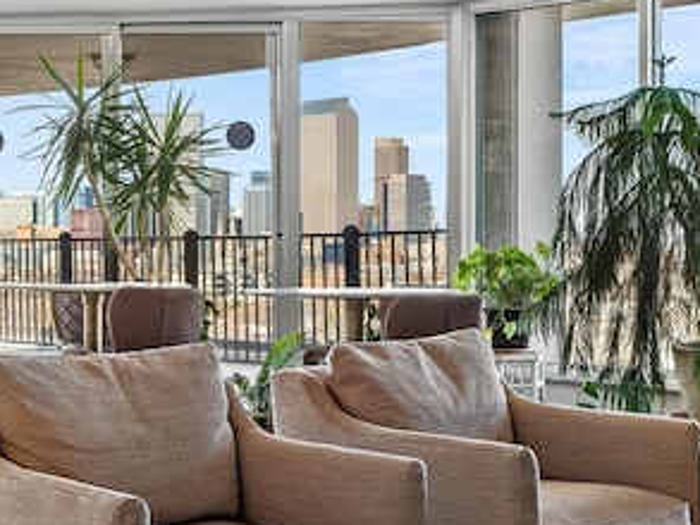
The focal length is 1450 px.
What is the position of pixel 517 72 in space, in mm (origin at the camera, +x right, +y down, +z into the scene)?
(875, -994, 7537)

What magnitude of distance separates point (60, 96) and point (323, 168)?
1465 millimetres

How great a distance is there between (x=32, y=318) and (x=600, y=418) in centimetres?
482

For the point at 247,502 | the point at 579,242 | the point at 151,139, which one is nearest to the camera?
the point at 247,502

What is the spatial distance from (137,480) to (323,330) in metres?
4.51

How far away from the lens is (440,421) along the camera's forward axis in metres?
3.83

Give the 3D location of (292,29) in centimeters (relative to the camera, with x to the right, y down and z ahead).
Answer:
(-31, -125, 777)

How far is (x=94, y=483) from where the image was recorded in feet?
10.5

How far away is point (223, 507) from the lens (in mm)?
3445

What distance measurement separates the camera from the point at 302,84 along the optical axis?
7.82 meters

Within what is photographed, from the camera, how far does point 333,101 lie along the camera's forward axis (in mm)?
7796

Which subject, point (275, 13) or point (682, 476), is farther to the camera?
point (275, 13)

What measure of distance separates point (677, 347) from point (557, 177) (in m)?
1.54

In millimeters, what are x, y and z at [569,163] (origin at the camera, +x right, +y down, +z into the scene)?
(1120, -505, 7342)

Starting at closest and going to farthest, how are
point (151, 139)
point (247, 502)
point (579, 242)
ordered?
point (247, 502) → point (579, 242) → point (151, 139)

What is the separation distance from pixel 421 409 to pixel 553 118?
3462mm

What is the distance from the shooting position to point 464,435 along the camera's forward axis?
3900 millimetres

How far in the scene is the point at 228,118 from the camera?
7833 mm

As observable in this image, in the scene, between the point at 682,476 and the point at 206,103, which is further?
the point at 206,103

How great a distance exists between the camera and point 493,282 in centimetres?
669

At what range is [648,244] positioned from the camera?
6094 mm

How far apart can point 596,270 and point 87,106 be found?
9.70 ft

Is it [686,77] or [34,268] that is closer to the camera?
[686,77]
